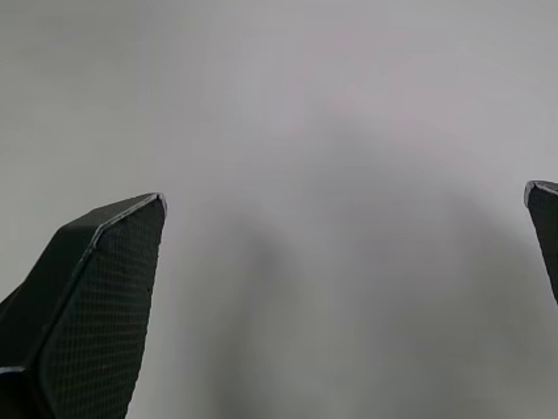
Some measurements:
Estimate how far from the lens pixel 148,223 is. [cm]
9.5 cm
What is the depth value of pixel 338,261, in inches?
5.5 in
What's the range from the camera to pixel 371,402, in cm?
11.8 cm
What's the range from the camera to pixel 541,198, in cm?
9.4 cm
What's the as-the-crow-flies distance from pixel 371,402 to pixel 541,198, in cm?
5.8 cm
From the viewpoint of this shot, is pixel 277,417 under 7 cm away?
nope
